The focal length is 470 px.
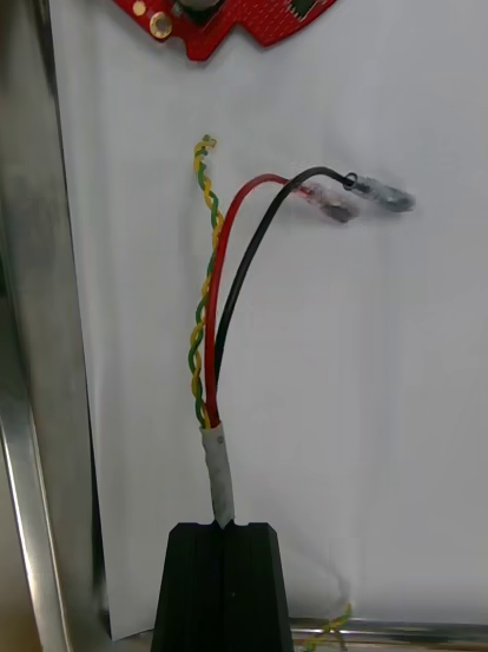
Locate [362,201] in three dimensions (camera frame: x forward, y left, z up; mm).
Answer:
(139, -35, 37)

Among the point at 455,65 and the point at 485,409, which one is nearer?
the point at 455,65

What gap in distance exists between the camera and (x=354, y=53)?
0.128m

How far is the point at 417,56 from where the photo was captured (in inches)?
5.04

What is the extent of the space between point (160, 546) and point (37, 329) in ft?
0.312

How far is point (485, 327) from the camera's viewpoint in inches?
5.88

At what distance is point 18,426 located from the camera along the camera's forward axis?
132 mm

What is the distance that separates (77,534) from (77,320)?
0.243 feet

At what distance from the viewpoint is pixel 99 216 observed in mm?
141

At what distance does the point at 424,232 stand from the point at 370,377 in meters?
0.049

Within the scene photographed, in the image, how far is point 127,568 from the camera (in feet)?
0.571

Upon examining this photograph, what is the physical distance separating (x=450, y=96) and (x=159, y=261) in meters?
0.097

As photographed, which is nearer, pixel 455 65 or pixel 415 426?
pixel 455 65

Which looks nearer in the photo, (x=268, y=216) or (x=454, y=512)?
(x=268, y=216)

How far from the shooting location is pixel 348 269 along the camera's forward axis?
145mm

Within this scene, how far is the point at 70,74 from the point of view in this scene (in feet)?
0.426

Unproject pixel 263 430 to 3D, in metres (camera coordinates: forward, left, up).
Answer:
(0.161, -0.007, -0.036)

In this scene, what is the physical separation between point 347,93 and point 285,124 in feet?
0.062

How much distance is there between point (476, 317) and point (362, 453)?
0.058 m

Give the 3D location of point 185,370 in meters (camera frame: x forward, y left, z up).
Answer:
(0.155, 0.019, -0.015)

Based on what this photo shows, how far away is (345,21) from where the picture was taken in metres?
0.126
